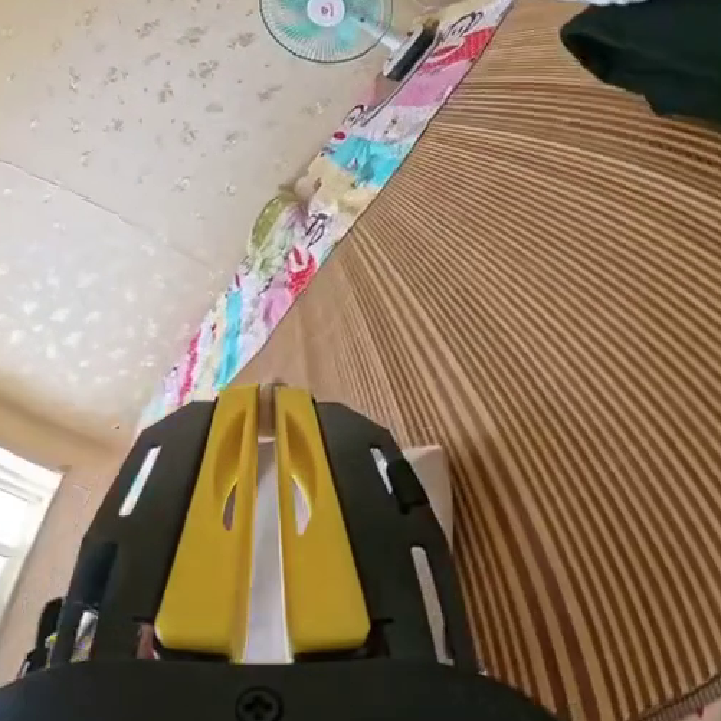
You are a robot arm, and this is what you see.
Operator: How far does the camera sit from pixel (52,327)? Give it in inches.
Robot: approximately 70.1 inches
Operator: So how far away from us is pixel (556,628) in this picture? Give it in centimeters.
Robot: approximately 22.6 centimeters
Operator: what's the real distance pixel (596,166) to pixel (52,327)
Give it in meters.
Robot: approximately 2.373 meters
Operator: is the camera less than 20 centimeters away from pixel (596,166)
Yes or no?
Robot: no
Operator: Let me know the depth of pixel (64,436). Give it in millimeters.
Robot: approximately 2174 millimeters
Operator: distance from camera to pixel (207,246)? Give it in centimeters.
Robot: approximately 171.3 centimeters
